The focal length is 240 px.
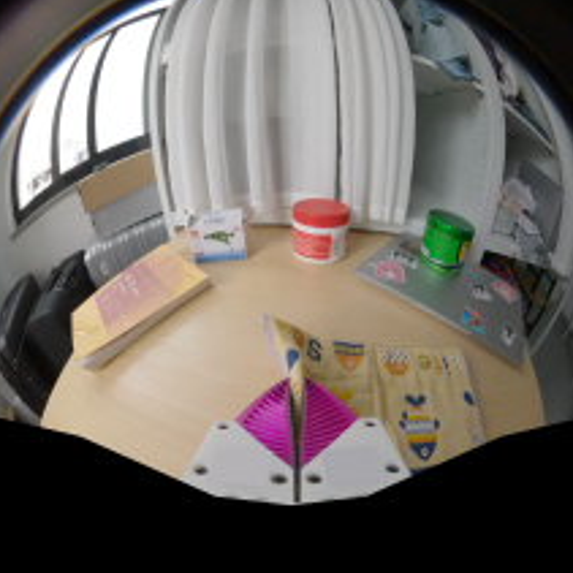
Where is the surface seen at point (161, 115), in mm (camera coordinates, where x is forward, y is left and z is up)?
(386, 298, 406)

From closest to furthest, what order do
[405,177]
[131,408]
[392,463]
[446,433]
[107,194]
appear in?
[392,463] → [446,433] → [131,408] → [405,177] → [107,194]

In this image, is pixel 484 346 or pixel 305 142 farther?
pixel 305 142

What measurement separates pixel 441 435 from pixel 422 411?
0.121ft

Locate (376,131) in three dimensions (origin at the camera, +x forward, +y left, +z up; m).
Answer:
(0.324, -0.153, 0.269)

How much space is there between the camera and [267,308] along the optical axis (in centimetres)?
32.1

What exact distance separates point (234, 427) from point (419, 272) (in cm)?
35.7

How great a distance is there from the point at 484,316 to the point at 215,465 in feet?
1.234

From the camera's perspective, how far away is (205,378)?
23.6 centimetres

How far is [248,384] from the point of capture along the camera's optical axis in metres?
0.231

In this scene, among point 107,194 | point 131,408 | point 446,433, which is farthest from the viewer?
point 107,194

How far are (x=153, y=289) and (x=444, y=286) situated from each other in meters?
0.454

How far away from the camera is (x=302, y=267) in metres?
0.396

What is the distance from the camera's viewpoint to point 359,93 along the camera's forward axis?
276 millimetres

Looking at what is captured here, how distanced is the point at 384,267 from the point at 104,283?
0.859 m

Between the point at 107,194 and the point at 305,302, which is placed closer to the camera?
the point at 305,302

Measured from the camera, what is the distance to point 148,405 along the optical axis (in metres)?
0.202

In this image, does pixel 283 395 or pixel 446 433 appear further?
pixel 446 433

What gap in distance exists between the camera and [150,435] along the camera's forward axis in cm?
17.4

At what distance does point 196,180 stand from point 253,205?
0.122m

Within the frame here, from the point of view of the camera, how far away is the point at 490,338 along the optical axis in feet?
0.746

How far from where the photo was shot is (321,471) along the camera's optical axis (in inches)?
2.53

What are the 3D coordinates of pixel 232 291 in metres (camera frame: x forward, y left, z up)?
(0.352, 0.082, -0.008)
